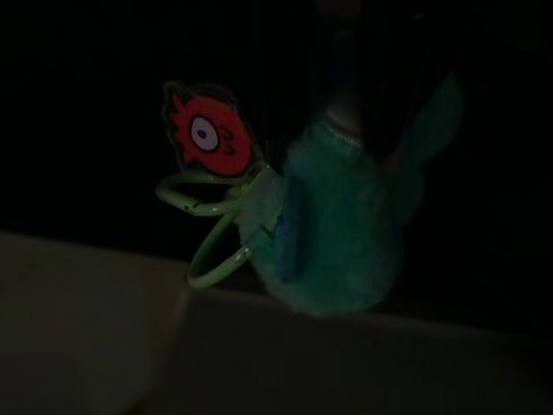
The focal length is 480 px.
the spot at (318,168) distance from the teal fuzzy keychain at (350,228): 1.3 cm
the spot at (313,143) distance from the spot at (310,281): 2.9 cm
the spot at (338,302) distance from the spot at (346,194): 2.5 cm
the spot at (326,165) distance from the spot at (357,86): 1.5 cm
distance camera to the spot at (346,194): 8.5 cm
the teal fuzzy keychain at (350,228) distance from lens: 8.8 cm
